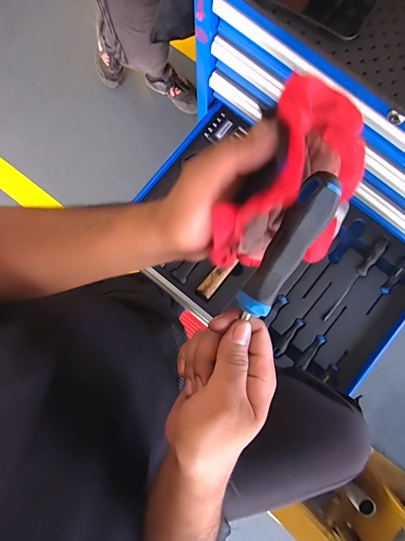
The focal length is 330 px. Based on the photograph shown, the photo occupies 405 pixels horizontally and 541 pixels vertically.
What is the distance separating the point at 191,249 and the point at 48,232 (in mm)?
124

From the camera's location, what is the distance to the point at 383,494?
1.15 meters

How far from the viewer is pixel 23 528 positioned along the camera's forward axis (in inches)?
7.04

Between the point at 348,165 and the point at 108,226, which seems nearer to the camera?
the point at 348,165

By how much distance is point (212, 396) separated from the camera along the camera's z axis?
0.22 metres

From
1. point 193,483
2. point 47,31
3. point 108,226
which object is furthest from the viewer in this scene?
point 47,31

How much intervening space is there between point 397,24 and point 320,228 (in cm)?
37.1

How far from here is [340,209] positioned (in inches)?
10.44

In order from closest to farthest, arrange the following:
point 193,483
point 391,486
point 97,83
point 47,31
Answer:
1. point 193,483
2. point 391,486
3. point 47,31
4. point 97,83

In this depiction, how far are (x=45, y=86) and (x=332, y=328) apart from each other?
1641 millimetres

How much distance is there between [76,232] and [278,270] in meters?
0.17

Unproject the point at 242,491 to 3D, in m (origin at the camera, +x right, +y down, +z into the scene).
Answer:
(0.055, 0.305, 0.450)

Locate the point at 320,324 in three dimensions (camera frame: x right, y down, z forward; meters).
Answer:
(0.245, 0.113, 0.681)

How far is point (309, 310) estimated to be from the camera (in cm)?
68.4

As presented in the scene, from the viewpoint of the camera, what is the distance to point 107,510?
0.23 metres

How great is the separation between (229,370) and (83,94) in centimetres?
178.5

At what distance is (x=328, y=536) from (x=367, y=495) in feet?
0.64

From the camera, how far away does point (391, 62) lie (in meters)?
0.41

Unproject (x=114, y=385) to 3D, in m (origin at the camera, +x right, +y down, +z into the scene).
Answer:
(-0.082, 0.108, 0.305)

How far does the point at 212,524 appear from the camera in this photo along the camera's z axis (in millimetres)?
242

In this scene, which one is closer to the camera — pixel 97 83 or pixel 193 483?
pixel 193 483

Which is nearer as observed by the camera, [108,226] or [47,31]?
[108,226]

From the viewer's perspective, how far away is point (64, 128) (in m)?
1.70
